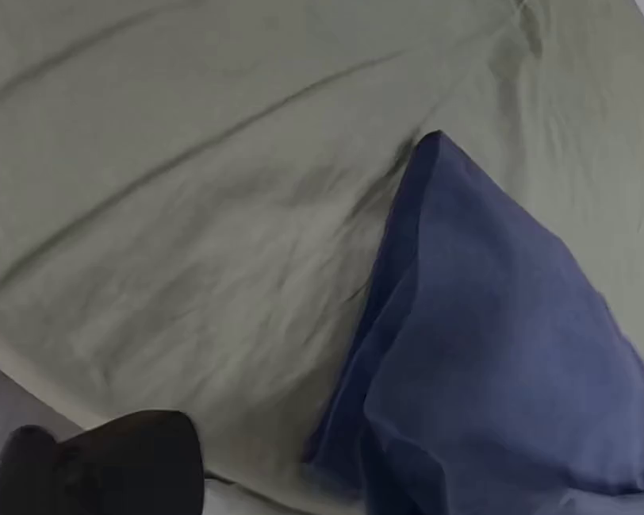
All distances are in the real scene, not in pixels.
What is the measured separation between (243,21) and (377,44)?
7.7cm

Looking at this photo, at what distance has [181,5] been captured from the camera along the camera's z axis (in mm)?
157

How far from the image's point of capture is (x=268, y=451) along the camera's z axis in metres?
0.140

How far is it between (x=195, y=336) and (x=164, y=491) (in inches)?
2.54

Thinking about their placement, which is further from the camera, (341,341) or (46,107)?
(341,341)

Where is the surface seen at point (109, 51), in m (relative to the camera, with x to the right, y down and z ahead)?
(-0.078, -0.067, 0.138)

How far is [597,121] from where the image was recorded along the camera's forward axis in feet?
1.248

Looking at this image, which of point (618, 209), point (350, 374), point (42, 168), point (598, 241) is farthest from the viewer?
point (618, 209)

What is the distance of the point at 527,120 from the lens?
0.954ft

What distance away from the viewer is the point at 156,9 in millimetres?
151

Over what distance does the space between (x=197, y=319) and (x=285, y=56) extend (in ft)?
0.373

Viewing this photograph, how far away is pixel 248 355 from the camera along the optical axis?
5.65 inches

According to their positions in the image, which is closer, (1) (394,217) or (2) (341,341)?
(2) (341,341)

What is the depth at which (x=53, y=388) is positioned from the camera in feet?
0.363

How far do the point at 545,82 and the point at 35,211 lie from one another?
1.192ft

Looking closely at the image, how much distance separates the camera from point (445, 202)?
0.195 m

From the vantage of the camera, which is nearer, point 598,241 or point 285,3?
point 285,3

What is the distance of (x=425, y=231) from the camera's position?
0.186 metres

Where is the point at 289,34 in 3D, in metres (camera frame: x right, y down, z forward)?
(-0.018, -0.097, 0.185)

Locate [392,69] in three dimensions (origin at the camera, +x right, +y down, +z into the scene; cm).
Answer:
(3.4, -9.8, 21.9)

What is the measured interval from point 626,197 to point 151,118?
43.6cm

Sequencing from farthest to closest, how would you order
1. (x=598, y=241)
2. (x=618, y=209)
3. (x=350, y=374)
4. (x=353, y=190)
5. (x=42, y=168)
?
1. (x=618, y=209)
2. (x=598, y=241)
3. (x=353, y=190)
4. (x=350, y=374)
5. (x=42, y=168)

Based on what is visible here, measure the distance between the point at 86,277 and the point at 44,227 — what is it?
0.76 inches
